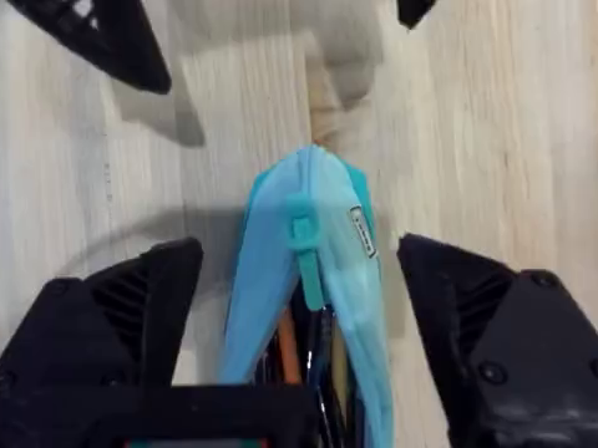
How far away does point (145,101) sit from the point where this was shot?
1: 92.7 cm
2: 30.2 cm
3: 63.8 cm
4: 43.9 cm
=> 2
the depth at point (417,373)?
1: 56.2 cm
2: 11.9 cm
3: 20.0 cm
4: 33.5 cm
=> 4
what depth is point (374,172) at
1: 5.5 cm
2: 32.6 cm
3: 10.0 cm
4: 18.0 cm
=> 2
